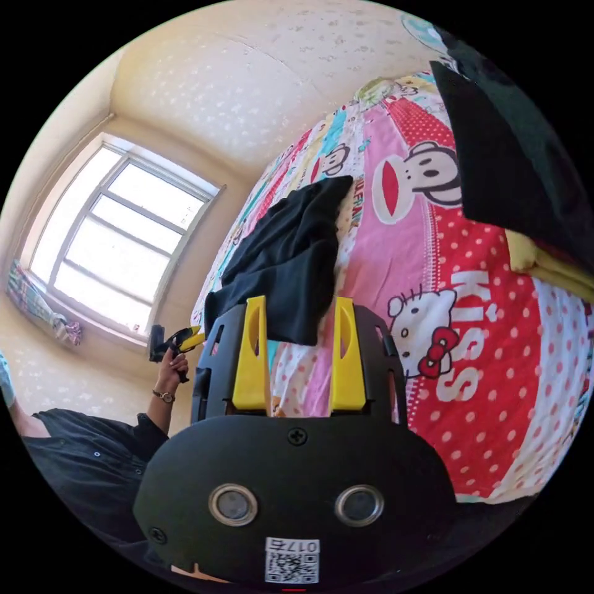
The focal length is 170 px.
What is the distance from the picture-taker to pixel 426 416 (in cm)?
9.7

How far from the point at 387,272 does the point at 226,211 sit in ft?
6.372

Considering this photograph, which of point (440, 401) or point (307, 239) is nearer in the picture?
point (440, 401)

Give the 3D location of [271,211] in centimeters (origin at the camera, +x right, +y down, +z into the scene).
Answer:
(-8.3, -30.2, 52.0)

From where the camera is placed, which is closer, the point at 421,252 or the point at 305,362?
the point at 421,252

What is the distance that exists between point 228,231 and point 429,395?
6.386 feet

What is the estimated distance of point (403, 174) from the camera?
0.701 ft

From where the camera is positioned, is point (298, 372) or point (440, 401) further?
point (298, 372)

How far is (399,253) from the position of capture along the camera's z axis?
177mm

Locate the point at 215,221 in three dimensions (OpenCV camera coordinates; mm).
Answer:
(-850, -867, 1586)

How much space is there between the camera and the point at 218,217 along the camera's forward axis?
1.595 meters

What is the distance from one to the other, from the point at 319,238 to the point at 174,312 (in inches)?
65.28

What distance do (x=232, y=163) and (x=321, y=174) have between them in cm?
177.0

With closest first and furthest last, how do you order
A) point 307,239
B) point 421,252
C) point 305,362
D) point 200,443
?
point 200,443 < point 421,252 < point 305,362 < point 307,239

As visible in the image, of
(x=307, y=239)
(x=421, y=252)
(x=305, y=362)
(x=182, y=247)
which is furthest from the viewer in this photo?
(x=182, y=247)

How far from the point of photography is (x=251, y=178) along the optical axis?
1.683 m

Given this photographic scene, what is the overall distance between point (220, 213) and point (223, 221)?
0.313 feet

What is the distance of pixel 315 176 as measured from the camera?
0.472 meters

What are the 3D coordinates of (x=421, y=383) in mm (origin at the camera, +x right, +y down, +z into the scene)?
(102, 65, 110)

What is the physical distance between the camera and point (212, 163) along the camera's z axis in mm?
1486

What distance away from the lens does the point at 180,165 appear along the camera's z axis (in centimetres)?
129.7

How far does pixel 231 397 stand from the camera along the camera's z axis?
61mm

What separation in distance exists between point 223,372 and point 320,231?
0.289 meters
